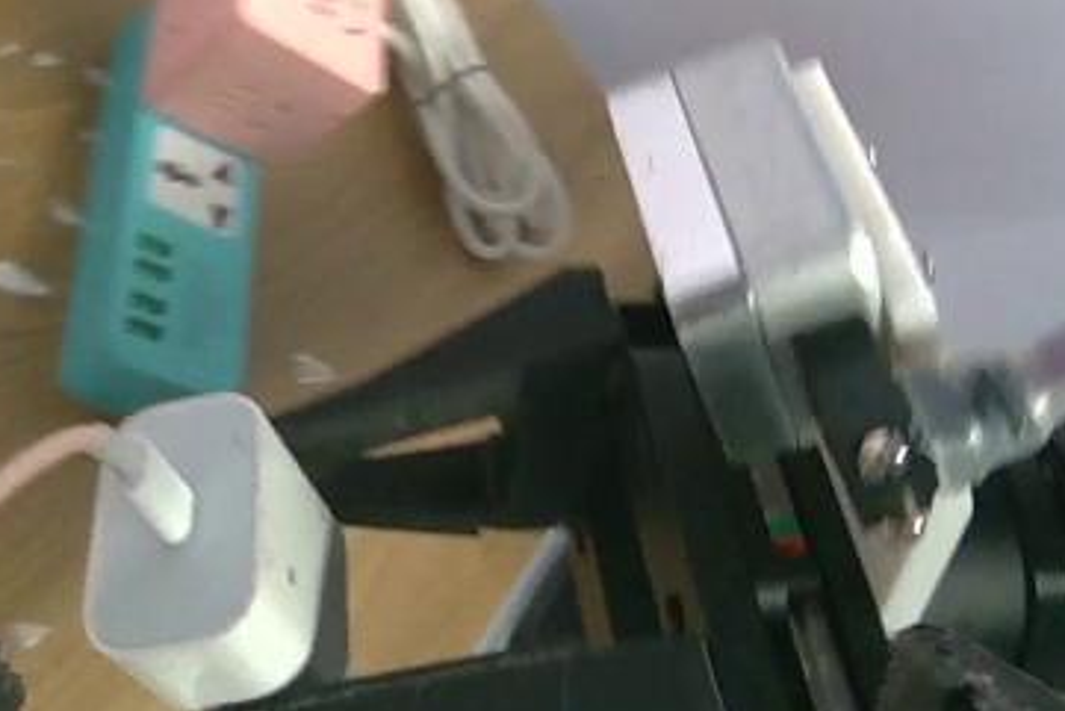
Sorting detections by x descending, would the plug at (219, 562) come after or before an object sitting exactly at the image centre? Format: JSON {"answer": "after"}
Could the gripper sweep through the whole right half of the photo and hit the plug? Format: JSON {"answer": "no"}
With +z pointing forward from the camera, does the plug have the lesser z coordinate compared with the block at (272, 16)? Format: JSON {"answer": "yes"}
